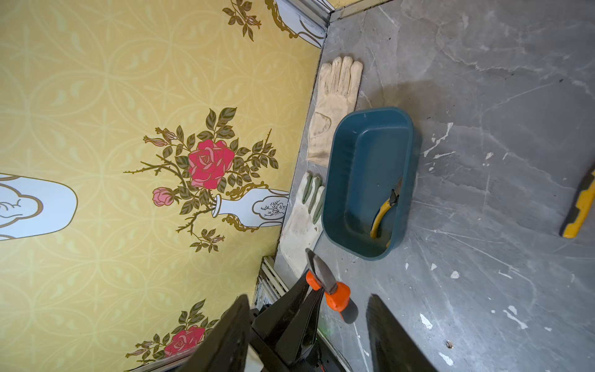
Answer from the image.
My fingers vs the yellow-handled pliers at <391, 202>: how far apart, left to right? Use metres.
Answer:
right by 0.16
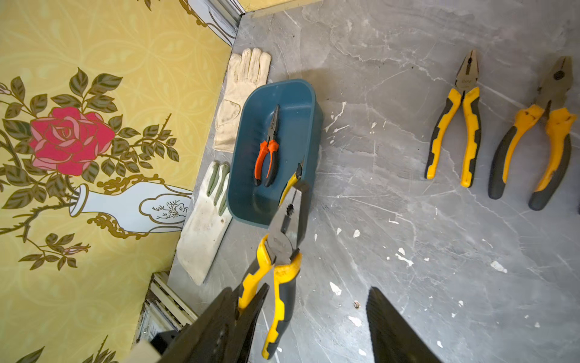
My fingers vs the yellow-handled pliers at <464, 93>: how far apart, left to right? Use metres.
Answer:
right by 0.22
